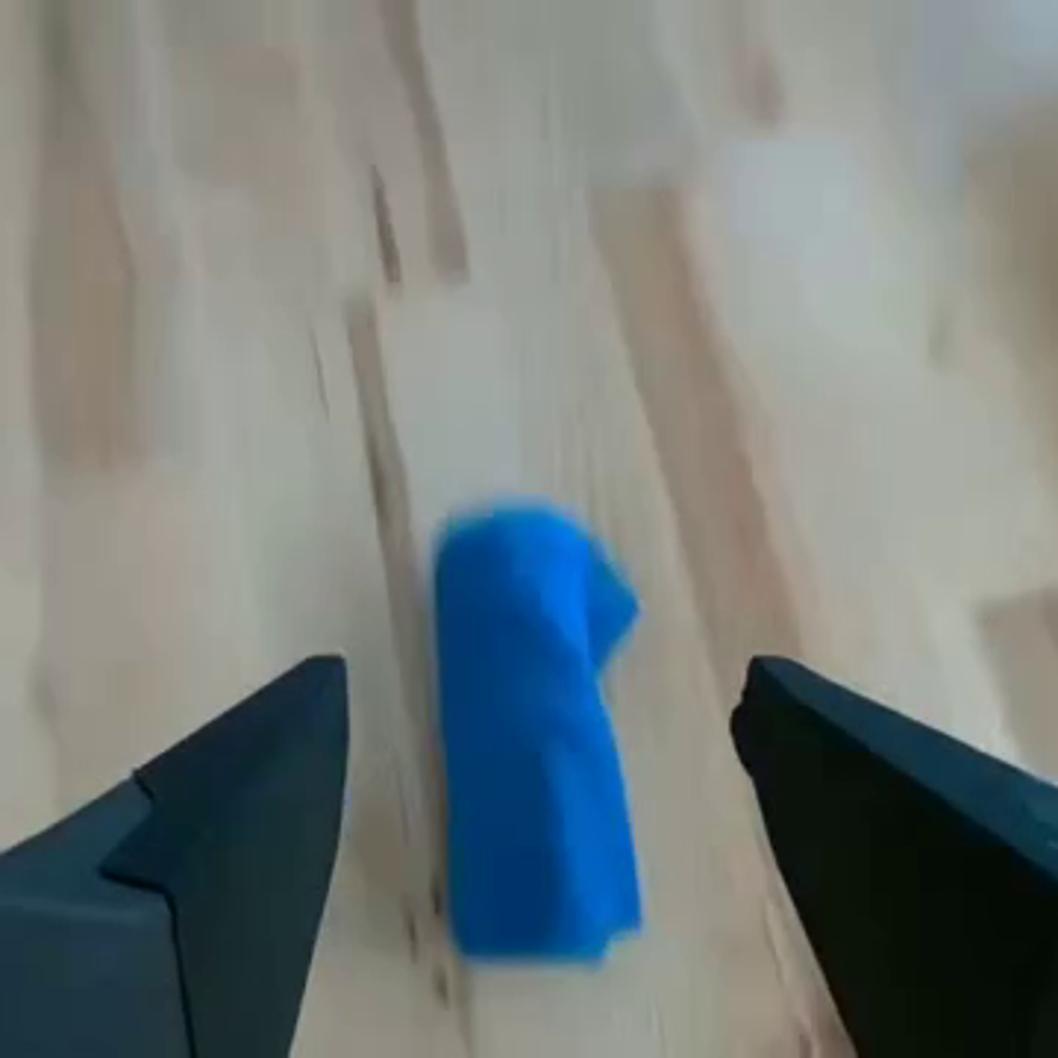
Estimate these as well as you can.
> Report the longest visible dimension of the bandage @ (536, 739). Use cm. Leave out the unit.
10.9
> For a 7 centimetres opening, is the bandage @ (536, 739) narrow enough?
yep
